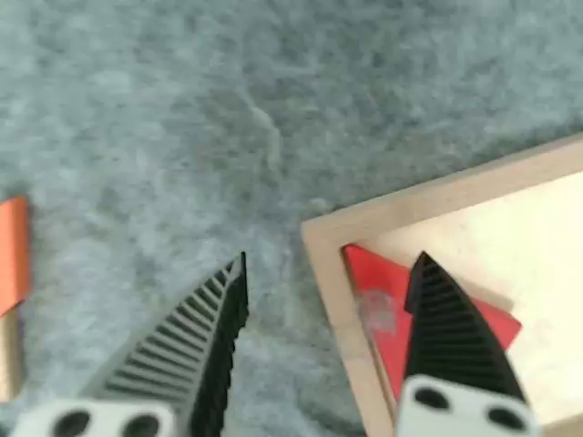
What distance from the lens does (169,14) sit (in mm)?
126

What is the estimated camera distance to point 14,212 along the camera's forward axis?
13.1cm

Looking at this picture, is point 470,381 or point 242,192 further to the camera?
point 242,192

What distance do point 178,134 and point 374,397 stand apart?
4.56 inches

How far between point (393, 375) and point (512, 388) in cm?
7.9

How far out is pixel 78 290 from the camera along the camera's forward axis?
0.480ft

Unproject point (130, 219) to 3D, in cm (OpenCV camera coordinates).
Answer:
(-5.4, 0.0, 14.1)

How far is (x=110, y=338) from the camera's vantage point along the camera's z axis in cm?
15.1

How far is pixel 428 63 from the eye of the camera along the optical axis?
0.434 ft

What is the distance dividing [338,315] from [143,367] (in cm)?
7.6

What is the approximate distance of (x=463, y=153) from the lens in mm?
139

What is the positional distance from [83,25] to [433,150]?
11.8 cm

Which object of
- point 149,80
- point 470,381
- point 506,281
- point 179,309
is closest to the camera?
point 470,381

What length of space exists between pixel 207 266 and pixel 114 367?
0.064 m

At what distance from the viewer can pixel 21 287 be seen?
0.456 feet

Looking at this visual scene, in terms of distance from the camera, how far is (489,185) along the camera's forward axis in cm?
13.1

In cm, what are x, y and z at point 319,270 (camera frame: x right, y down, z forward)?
(1.0, 1.8, 14.1)

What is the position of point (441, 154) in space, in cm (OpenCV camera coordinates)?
(5.1, -2.2, 13.9)

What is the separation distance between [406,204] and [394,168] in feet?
0.045

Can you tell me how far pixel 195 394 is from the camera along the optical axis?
7.8 centimetres

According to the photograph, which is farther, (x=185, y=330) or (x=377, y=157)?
(x=377, y=157)

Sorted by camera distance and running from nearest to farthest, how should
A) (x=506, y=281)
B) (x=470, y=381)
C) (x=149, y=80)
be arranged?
(x=470, y=381) → (x=149, y=80) → (x=506, y=281)

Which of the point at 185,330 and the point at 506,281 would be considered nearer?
the point at 185,330
